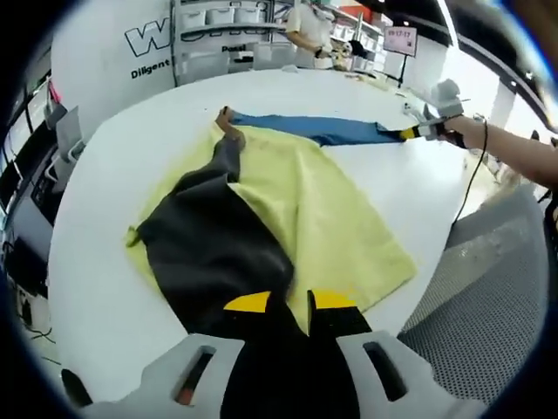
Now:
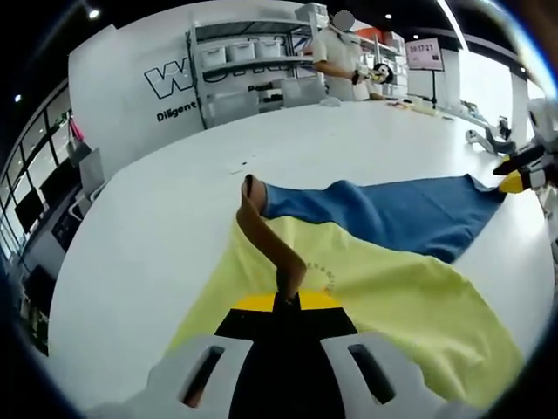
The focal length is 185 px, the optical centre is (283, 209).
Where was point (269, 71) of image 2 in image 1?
[246, 34]
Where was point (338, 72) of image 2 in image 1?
[305, 44]
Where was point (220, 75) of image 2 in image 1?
[197, 35]
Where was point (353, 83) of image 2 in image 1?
[315, 56]
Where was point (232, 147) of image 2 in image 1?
[201, 98]
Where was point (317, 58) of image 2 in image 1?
[291, 28]
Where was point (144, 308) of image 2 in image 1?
[147, 171]
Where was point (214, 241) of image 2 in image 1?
[188, 140]
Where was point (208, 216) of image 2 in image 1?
[185, 132]
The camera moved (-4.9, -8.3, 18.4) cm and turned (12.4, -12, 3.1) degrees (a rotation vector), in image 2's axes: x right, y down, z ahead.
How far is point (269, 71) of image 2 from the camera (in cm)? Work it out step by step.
Match in image 1: (246, 34)
Lens distortion: too large to triangulate
Depth by eye ≈ 215.1 cm
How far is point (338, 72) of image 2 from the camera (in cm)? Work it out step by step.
Match in image 1: (305, 44)
Lens distortion: too large to triangulate
Depth by eye ≈ 97.5 cm
